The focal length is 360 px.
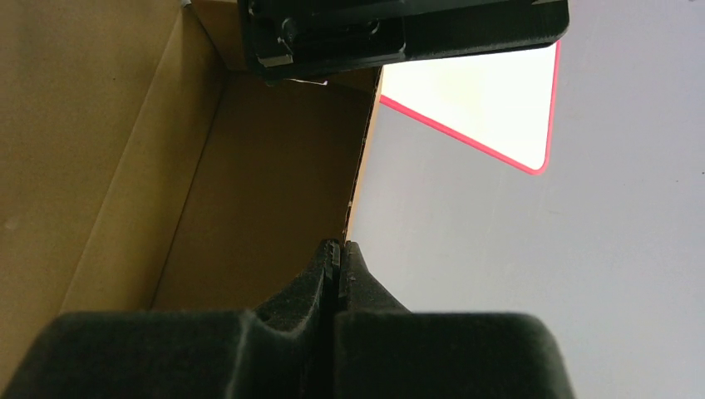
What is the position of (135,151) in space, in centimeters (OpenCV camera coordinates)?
(-9.2, -2.1, 15.1)

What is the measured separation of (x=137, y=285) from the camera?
0.549 ft

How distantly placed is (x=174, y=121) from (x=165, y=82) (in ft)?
0.059

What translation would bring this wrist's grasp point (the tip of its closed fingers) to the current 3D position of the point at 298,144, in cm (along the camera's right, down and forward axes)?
(-2.3, -4.7, 2.9)

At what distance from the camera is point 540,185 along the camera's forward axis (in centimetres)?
55.9

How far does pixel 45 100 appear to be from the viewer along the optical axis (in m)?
0.114

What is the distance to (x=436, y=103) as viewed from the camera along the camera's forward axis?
1.097ft

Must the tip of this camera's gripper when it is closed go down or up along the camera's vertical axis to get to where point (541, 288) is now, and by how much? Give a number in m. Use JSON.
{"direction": "down", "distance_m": 0.124}

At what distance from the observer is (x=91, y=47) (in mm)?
126

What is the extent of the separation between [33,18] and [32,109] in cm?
2.8

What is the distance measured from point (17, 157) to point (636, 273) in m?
0.696

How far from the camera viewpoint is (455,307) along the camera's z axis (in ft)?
2.075

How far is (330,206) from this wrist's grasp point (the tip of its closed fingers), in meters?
0.029

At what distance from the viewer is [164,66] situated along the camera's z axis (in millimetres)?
158

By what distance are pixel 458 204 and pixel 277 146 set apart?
0.469m

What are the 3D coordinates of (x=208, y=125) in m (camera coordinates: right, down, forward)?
(-0.077, -0.040, 0.190)

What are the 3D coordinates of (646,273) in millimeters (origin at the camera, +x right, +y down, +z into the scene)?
(440, 108, 538)

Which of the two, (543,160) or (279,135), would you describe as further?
(543,160)

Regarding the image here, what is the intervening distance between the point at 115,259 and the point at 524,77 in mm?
417

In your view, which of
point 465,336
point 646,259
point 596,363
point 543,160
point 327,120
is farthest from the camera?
point 596,363

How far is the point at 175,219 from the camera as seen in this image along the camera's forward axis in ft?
0.598

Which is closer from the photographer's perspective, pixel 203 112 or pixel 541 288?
pixel 203 112

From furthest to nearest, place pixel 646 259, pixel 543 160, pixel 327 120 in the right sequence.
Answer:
pixel 646 259 → pixel 543 160 → pixel 327 120

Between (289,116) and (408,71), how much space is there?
0.577ft

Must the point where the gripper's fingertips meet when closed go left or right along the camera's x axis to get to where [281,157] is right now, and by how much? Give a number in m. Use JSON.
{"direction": "left", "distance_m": 0.031}

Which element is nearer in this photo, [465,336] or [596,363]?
[465,336]

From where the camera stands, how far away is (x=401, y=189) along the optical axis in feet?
2.029
